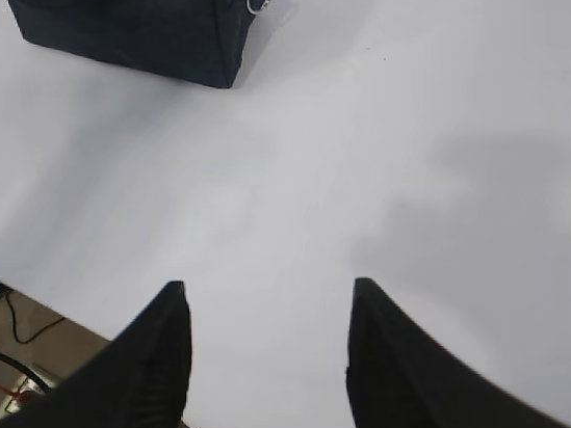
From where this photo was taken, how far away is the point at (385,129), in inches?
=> 18.3 inches
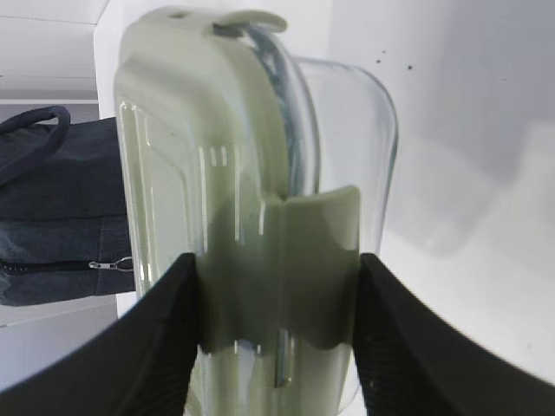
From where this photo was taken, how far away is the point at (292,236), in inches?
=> 3.5 inches
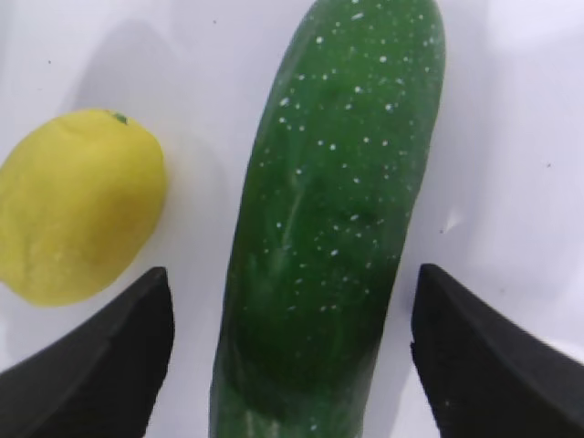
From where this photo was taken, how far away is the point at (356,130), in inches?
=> 3.8 inches
